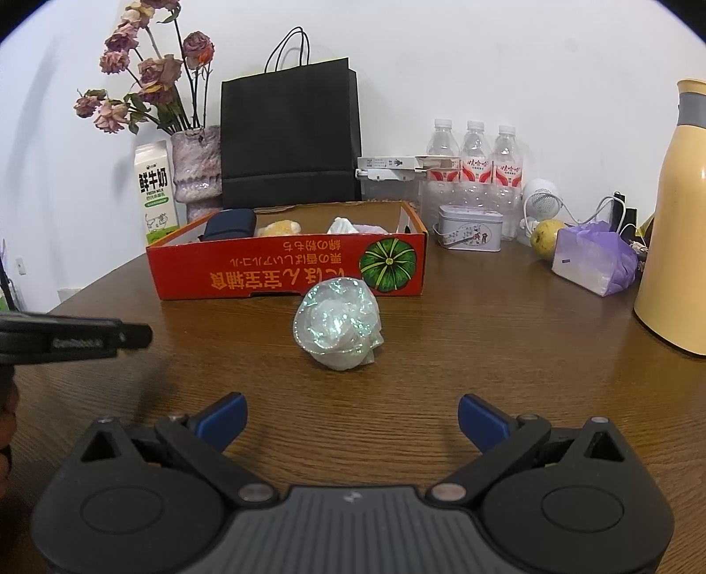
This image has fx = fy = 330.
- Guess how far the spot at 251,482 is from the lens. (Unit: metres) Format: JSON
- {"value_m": 0.058}
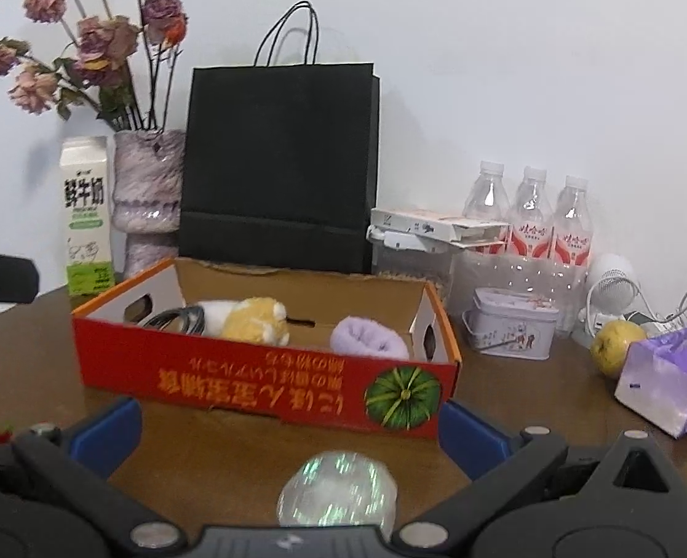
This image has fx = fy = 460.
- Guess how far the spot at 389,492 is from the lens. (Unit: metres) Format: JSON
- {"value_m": 0.217}
